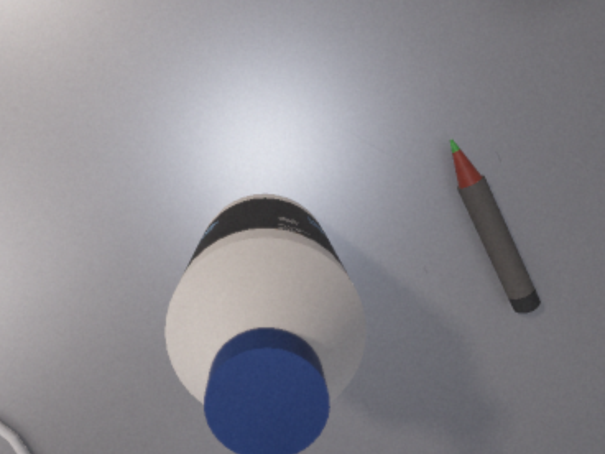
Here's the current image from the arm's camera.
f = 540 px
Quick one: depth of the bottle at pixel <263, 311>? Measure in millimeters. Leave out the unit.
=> 141
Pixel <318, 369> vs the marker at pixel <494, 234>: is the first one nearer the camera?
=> yes
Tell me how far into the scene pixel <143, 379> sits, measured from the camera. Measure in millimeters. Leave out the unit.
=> 270
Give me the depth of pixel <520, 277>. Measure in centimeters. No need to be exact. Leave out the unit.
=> 26
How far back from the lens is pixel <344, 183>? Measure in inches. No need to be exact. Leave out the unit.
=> 10
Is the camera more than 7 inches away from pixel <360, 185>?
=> yes
